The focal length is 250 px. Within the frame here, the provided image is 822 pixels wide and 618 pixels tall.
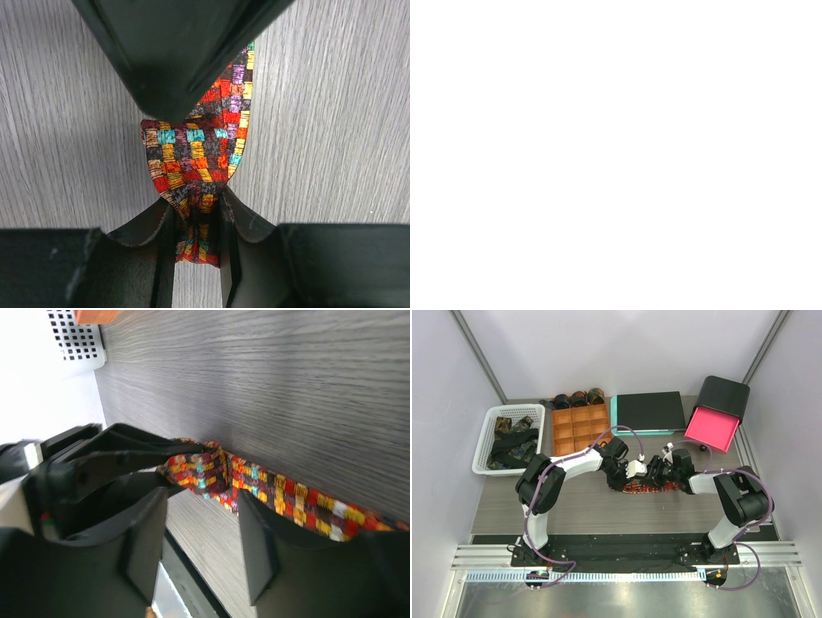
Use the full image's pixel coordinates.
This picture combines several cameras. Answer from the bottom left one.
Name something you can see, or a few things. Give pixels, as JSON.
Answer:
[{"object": "tie", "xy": [256, 484]}]

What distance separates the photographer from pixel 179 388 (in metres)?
0.24

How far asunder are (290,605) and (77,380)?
0.74 metres

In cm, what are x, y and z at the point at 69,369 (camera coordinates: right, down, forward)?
(-25.9, -17.9, 47.3)

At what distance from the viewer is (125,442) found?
194mm

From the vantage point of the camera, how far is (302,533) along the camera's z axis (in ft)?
0.27

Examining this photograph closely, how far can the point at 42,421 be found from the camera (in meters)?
0.66

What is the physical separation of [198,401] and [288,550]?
17.4 cm

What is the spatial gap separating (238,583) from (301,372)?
0.666 feet

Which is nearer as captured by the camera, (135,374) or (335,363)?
(335,363)

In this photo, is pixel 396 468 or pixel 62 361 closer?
pixel 396 468

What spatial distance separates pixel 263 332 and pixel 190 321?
8.4 centimetres

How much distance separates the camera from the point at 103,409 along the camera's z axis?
0.70 meters

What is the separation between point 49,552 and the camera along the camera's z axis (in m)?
0.04

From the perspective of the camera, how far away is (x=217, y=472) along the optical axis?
0.18 metres

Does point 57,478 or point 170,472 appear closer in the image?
point 57,478

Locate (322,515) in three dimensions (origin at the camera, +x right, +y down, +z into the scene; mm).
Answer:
(58, 25, 124)

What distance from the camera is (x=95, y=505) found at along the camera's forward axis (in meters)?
0.18
